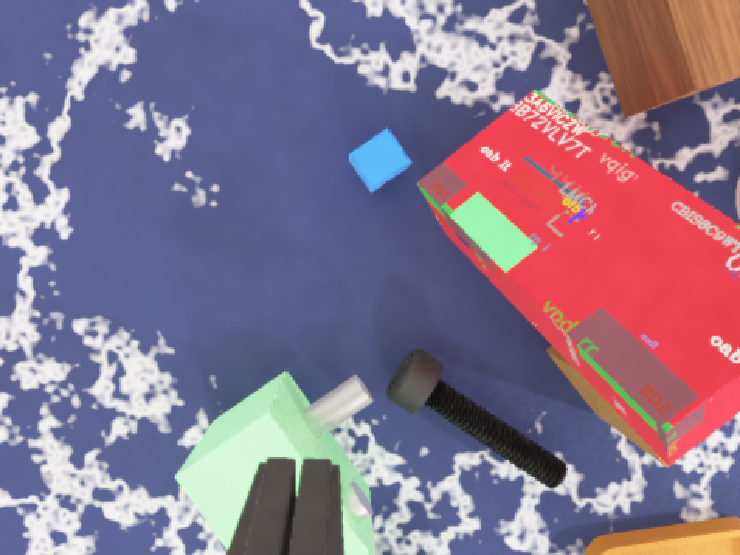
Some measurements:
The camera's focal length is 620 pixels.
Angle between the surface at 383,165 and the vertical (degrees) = 90
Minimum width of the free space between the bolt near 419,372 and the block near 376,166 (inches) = 3
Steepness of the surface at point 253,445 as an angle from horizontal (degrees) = 0
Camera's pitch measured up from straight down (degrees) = 5
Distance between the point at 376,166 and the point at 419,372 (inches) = 4
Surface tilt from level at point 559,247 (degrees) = 42
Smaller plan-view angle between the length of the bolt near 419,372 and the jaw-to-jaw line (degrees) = 33
